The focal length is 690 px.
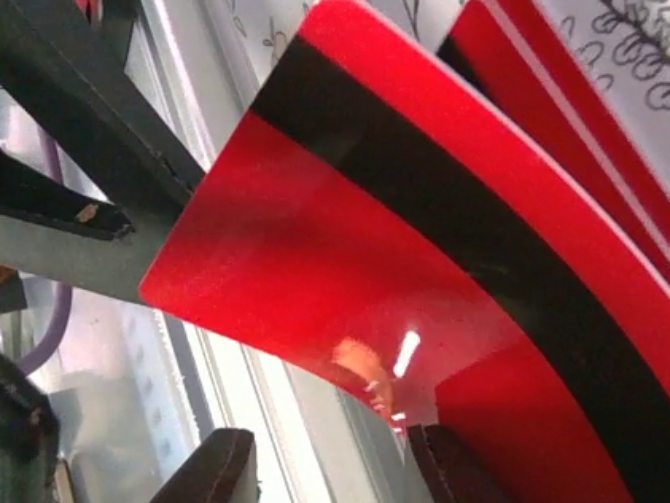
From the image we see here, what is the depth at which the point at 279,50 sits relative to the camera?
12.4 centimetres

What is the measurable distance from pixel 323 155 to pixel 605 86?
29 mm

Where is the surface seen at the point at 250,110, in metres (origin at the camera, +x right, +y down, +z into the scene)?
(-0.009, -0.015, 0.071)

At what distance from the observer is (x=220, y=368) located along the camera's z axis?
6.94 inches

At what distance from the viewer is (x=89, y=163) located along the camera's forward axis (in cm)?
8.9

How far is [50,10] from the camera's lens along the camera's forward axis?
0.084 metres

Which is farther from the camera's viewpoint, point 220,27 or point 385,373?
point 220,27

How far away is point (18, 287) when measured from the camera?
61.1cm

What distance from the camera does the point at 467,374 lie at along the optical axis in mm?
85

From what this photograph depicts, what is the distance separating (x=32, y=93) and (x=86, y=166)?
0.038ft

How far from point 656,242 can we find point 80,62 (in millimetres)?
69

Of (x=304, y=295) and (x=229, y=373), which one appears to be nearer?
(x=304, y=295)

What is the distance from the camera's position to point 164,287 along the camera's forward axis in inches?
3.60

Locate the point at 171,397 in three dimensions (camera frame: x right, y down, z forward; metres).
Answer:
(-0.051, 0.045, 0.214)

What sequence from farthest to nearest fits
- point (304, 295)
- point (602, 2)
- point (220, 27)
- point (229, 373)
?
1. point (229, 373)
2. point (220, 27)
3. point (304, 295)
4. point (602, 2)

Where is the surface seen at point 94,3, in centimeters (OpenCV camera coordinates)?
(-6.7, -6.9, 18.6)

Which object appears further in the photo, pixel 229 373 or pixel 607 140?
pixel 229 373

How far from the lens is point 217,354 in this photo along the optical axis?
178mm

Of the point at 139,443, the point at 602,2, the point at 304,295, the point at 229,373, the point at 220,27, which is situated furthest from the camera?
the point at 139,443

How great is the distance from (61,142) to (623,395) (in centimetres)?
7.4

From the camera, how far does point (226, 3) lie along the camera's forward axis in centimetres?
14.2

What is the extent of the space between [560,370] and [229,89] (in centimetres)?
10.7

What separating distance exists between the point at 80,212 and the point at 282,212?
0.127 feet
